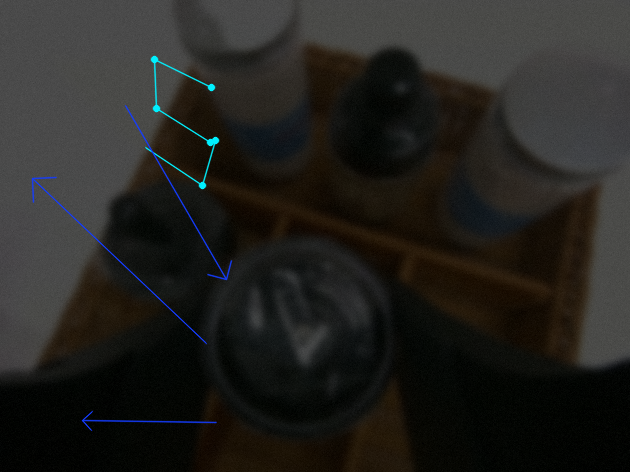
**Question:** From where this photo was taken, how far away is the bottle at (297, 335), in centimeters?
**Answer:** Maybe 11.7 cm.

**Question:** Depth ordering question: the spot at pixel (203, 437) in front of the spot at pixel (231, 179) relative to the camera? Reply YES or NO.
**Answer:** YES

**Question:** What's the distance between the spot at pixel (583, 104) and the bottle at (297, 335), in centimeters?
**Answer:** approx 14.3 cm

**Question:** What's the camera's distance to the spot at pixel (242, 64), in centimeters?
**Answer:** That's 17.6 cm.

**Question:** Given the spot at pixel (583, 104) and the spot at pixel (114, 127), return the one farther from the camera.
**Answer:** I'd go with the spot at pixel (114, 127).

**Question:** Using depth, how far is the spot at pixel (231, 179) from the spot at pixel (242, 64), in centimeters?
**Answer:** About 14.9 cm.

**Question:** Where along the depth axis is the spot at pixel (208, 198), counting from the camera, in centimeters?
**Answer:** 19.1 cm.

